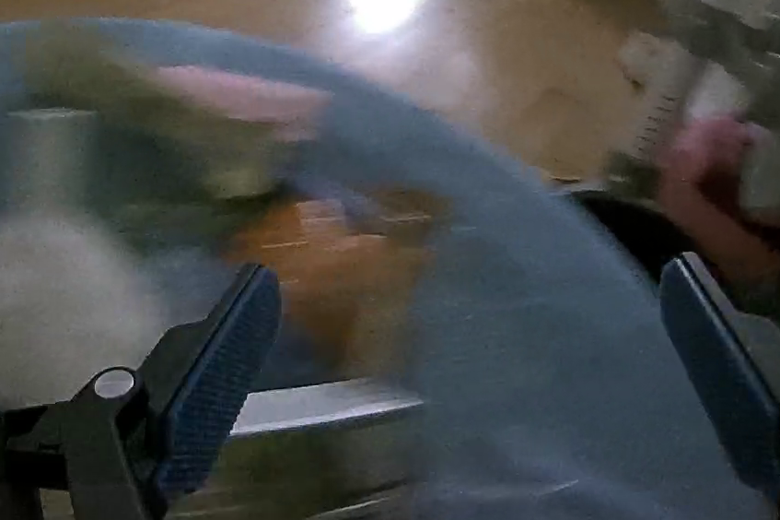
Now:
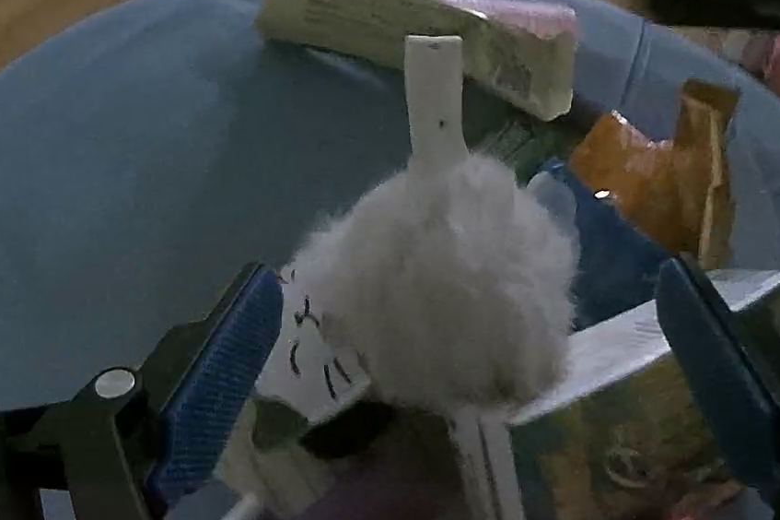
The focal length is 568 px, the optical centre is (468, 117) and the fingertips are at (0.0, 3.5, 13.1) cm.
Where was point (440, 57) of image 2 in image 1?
[40, 131]
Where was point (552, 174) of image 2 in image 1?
[207, 251]
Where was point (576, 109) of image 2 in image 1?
[281, 192]
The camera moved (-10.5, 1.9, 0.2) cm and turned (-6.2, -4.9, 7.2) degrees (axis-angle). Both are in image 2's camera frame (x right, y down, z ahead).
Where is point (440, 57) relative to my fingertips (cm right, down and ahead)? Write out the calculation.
Match in image 1: (40, 131)
Lens distortion: too large to triangulate
Depth ≈ 13.5 cm
Right of the camera = (x - centre x) * depth / focal length = (440 - 468) * 13.5 / 568 = -0.7 cm
Down from the camera = (y - centre y) * depth / focal length = (57 - 117) * 13.5 / 568 = -1.4 cm
From the fingertips = (right, down, depth) - fingertips = (-0.7, -1.4, 13.5) - (0.0, 3.5, 13.1) = (-0.7, -4.9, 0.4) cm
Between the fingers? no
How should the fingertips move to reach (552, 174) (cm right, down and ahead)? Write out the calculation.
Match in image 1: (207, 251)
Lens distortion: too large to triangulate
Depth ≈ 18.5 cm
Right of the camera = (x - centre x) * depth / focal length = (552 - 468) * 18.5 / 568 = 2.7 cm
Down from the camera = (y - centre y) * depth / focal length = (174 - 117) * 18.5 / 568 = 1.9 cm
From the fingertips = (right, down, depth) - fingertips = (2.7, 1.9, 18.5) - (0.0, 3.5, 13.1) = (2.7, -1.6, 5.4) cm
Between the fingers? no
